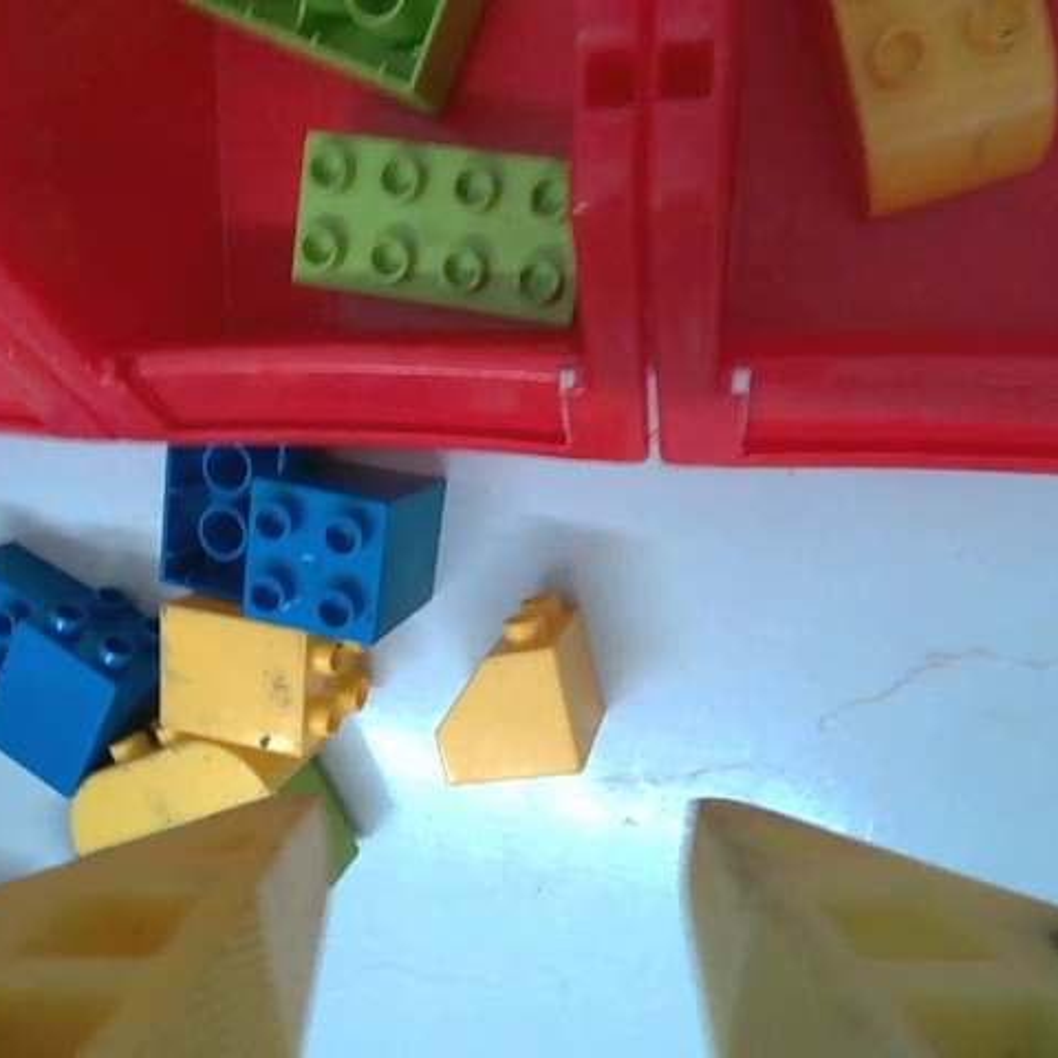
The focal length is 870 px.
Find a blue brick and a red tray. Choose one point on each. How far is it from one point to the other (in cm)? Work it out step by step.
Blue brick: pixel (342, 541), depth ~ 18.3 cm
Red tray: pixel (78, 166), depth ~ 16.5 cm
Difference across the image ~ 8.7 cm
Depth difference = 18.3 - 16.5 = 1.8 cm
Total distance = sqrt(difference across the image**2 + depth difference**2) = sqrt(8.7**2 + 1.8**2) = 8.9 cm
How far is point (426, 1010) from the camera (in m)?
0.24
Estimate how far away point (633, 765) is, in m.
0.21
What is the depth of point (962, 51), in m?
0.15
